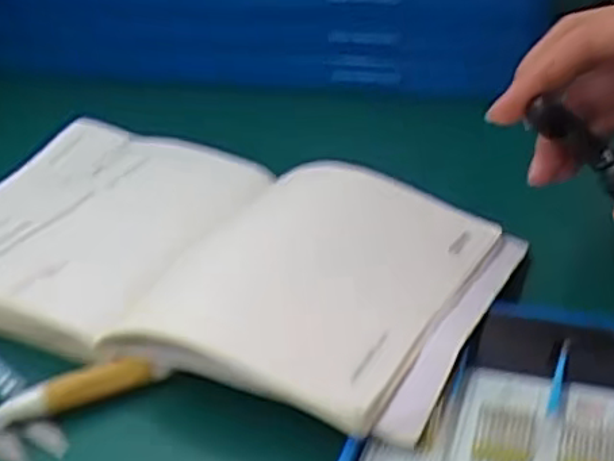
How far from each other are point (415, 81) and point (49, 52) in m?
0.248

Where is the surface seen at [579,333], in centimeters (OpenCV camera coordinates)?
(9.8, 3.7, 26.6)

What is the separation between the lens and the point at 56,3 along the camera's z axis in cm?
53.4

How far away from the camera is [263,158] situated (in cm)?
50.3

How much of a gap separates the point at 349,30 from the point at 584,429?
0.975 ft

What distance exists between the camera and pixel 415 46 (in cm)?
45.3

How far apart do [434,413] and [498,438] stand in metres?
0.023

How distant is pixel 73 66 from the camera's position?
0.545m

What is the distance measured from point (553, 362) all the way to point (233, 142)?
0.959 feet

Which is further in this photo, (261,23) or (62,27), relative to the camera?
(62,27)

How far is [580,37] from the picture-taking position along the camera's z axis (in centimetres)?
28.1

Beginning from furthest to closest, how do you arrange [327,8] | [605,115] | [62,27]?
1. [62,27]
2. [327,8]
3. [605,115]

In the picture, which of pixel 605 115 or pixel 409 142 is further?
pixel 409 142

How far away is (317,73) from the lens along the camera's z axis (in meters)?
0.488

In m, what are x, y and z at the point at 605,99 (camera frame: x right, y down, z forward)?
(0.123, -0.055, 0.312)

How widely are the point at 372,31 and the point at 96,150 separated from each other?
170mm

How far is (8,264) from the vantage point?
1.117 ft

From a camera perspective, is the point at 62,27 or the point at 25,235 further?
the point at 62,27

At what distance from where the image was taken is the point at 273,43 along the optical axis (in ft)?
1.603

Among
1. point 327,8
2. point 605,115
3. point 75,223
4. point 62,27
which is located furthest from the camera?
point 62,27

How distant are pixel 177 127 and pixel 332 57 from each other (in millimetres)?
111

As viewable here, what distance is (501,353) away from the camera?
269 mm

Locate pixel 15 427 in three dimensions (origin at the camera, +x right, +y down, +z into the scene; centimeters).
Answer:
(-10.0, 6.9, 28.4)
